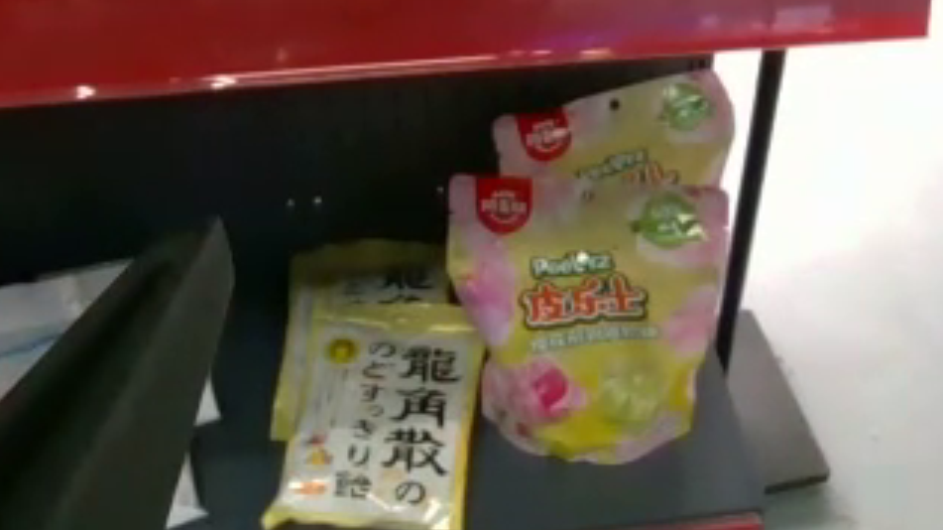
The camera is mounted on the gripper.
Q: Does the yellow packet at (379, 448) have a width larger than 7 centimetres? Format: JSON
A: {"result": true}
